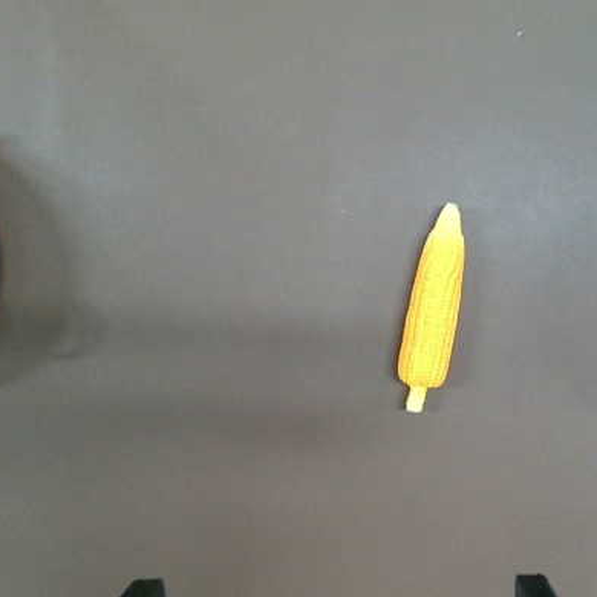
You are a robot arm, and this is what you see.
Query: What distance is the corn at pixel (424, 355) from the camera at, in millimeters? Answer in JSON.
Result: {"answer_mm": 574}
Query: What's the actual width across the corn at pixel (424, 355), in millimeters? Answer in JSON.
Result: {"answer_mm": 45}
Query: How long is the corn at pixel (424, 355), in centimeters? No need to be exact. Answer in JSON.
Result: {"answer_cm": 21}
